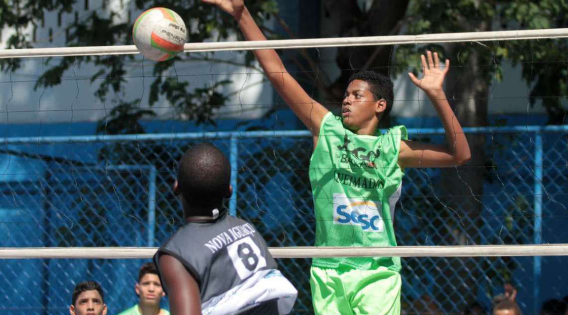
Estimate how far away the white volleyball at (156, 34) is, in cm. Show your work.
Endpoints: (132, 34), (187, 34)
Physical size ≈ 27.5 cm
Size in pixels = 187 − 132 = 55 px
Focal length ≈ 1710 px
Distance from the camera = focal length × physical size / size in pixels = 1710 × 27.5 / 55 = 855.0 cm
